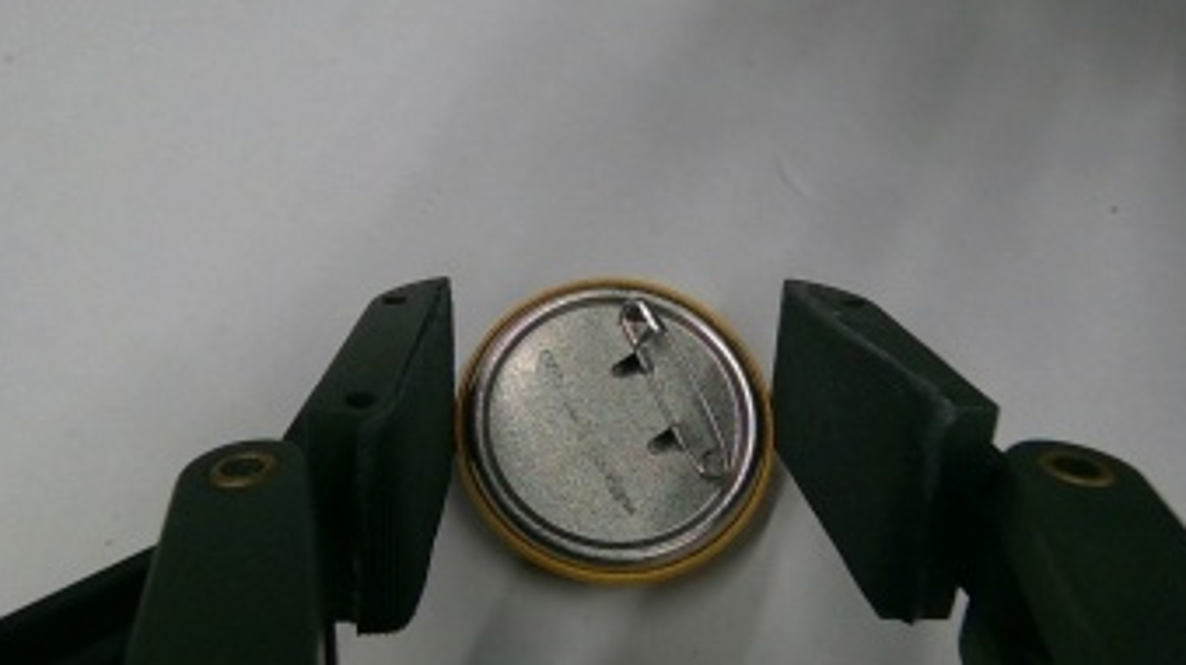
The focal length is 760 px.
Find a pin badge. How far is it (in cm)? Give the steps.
Location: (617, 428)
Edge pixels: (460, 432), (767, 432)
Span in pixels = 767 - 460 = 307 px
Physical span ≈ 3.9 cm
Distance from the camera = focal length × physical span / span in pixels = 760 × 3.9 / 307 = 9.7 cm
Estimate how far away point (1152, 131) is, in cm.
13.9
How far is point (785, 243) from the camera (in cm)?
12.5
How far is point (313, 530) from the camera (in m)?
0.06
